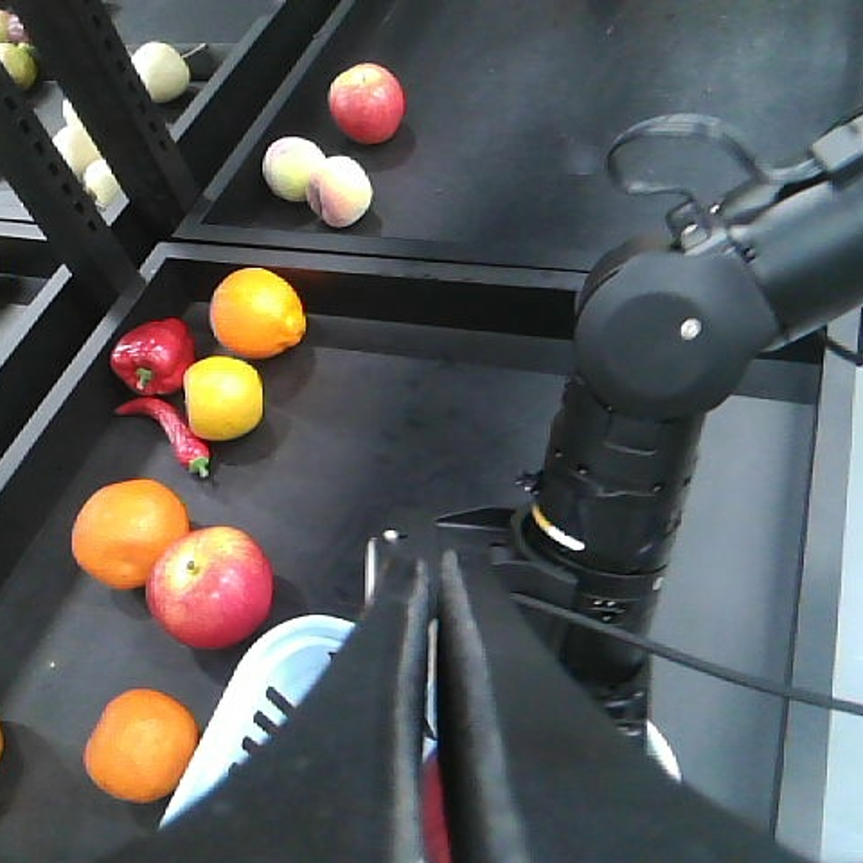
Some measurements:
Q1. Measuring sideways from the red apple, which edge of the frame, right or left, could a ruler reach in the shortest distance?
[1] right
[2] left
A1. [2]

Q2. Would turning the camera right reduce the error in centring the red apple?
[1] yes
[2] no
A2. [2]

